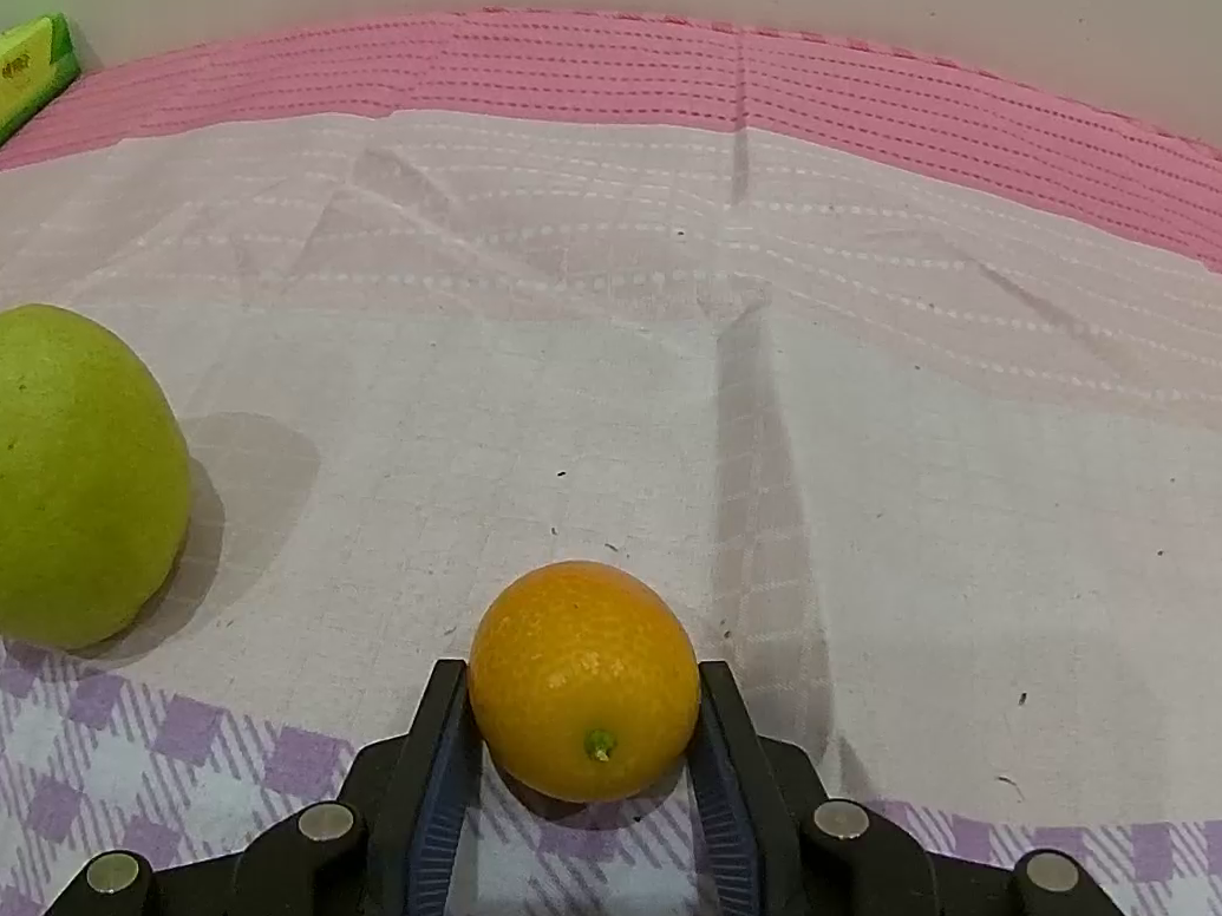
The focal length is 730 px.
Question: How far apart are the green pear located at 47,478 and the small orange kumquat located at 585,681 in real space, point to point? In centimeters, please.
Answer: 9.4 cm.

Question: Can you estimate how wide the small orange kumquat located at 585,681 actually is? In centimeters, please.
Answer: 3.3 cm.

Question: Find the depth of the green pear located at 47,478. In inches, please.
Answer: 3.9 in.

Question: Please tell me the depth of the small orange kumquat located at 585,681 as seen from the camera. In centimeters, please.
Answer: 9.6 cm.

